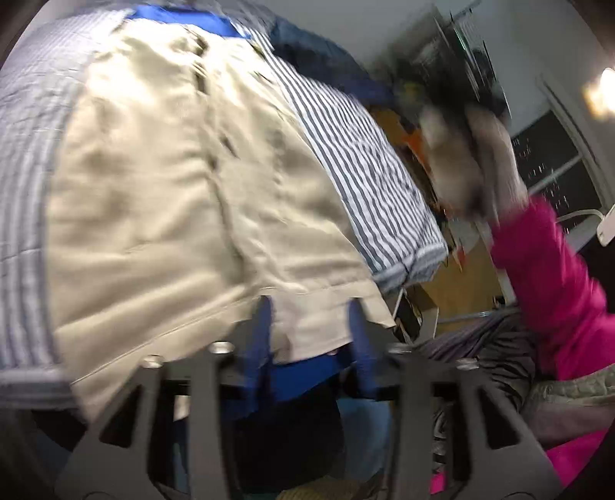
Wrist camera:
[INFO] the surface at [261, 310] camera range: 11.0cm
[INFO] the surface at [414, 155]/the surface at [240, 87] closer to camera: The surface at [240, 87]
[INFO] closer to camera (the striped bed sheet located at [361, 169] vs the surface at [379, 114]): The striped bed sheet located at [361, 169]
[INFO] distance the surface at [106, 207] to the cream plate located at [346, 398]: Not found
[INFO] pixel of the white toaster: Not visible
